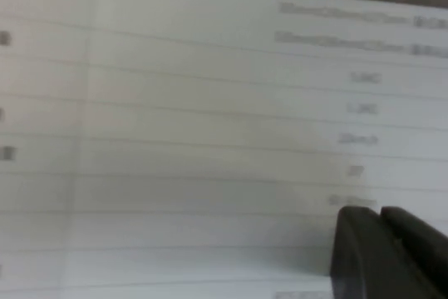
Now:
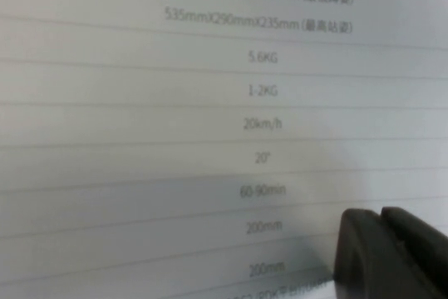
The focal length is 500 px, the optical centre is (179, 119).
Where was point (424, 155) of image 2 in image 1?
out of view
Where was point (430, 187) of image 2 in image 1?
out of view
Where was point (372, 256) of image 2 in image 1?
on the gripper
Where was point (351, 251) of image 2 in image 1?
on the gripper
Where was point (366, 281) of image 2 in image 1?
on the gripper
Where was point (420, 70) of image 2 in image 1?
out of view
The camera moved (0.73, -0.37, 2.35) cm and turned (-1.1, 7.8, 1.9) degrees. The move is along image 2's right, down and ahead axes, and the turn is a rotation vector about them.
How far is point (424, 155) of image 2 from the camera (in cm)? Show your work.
Same point in image 1: out of view, so can't triangulate
Depth by eye ≈ 18.2 cm
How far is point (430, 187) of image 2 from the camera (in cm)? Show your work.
Same point in image 1: out of view, so can't triangulate
Depth by eye ≈ 18.2 cm
